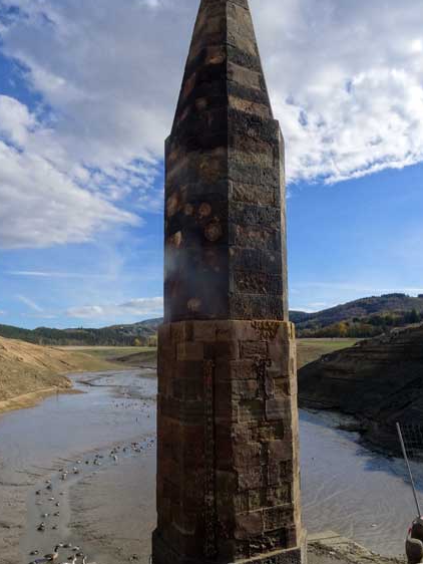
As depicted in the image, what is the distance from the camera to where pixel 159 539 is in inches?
219

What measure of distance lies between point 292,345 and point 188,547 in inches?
100

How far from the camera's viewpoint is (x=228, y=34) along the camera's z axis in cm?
573

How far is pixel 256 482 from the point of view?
5039mm

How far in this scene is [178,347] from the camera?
17.5 ft

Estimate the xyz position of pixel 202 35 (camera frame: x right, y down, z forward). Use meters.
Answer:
(-0.11, -3.15, 5.88)

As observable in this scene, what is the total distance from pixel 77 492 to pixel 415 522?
13.7 m

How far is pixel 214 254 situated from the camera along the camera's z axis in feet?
17.3

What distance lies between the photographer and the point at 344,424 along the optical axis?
33775 millimetres

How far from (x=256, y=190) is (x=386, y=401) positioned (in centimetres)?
3289

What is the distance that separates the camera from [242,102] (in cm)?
561

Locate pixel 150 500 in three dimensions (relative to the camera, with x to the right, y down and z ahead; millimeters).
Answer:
(-2356, 8460, 17605)

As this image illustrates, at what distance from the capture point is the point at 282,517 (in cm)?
519

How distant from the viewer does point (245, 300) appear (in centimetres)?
530

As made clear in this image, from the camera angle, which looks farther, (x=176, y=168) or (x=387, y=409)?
(x=387, y=409)

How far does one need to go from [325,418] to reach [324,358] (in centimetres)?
1339

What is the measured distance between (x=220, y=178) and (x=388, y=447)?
25.4m

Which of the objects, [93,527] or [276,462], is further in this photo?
[93,527]

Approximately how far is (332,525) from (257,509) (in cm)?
1235

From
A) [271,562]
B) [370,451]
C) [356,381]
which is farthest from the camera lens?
[356,381]

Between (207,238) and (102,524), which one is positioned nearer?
(207,238)

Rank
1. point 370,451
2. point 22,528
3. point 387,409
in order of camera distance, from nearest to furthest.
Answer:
point 22,528
point 370,451
point 387,409

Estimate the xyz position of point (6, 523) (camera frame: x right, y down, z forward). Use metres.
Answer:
(-6.93, 8.15, 15.20)
